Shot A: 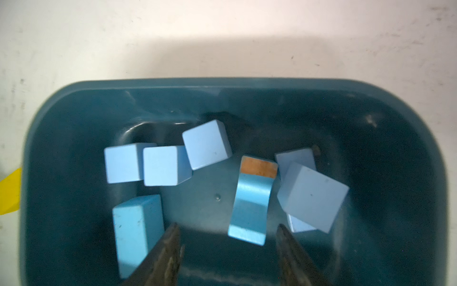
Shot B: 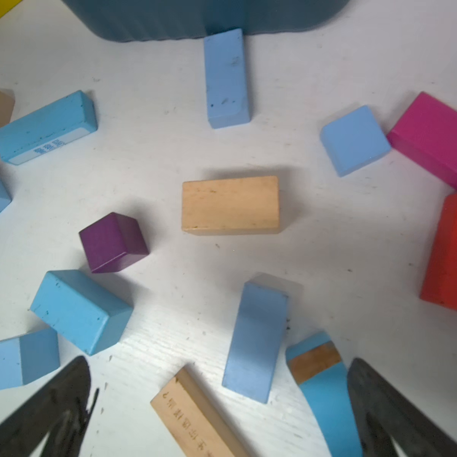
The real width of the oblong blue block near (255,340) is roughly 30 mm.
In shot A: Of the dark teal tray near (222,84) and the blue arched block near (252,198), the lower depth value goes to the dark teal tray.
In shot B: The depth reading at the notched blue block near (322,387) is 143 mm.
